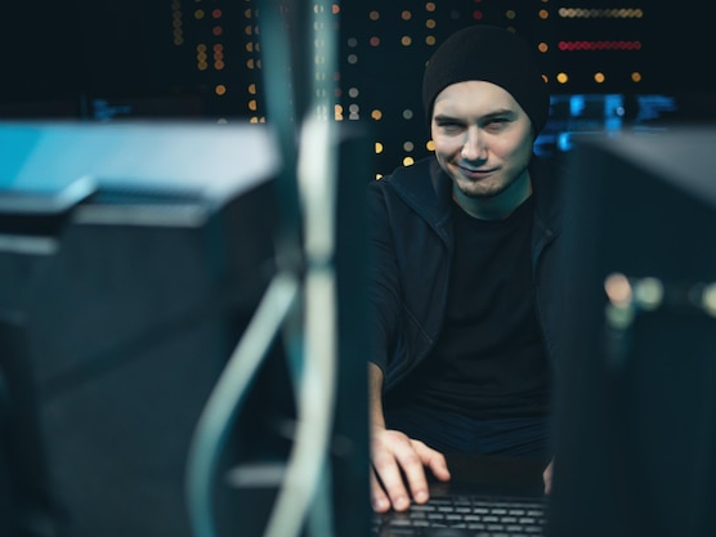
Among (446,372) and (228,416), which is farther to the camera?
(446,372)

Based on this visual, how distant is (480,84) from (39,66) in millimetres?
1366

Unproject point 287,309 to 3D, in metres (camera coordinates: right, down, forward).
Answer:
(-0.04, 0.02, 0.37)

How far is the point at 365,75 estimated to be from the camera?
2.10 m

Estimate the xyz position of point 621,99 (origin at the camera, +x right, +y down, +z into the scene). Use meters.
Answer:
(0.85, -0.54, 2.30)

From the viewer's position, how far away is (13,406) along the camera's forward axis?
44 centimetres

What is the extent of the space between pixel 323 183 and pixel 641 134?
194 millimetres

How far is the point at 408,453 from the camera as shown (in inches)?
33.1

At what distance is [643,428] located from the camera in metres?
0.41

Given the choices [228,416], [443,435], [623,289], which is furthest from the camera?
[443,435]

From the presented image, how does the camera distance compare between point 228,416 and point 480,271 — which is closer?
point 228,416

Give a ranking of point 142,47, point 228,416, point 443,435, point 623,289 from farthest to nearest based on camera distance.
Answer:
point 142,47 → point 443,435 → point 623,289 → point 228,416

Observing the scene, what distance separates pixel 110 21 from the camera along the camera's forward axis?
7.67 ft

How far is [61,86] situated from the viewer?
220cm

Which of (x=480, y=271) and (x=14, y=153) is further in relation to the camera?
(x=480, y=271)

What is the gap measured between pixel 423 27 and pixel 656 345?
6.02ft

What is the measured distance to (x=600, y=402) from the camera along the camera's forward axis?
415mm

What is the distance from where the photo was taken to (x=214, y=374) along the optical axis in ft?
1.19

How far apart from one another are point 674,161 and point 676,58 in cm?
219

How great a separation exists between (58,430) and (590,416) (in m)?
0.31

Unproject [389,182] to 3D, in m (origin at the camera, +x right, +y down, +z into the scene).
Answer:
(0.07, -0.20, 1.64)

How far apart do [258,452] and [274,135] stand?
0.54 feet

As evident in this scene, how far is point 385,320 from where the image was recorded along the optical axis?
1514mm
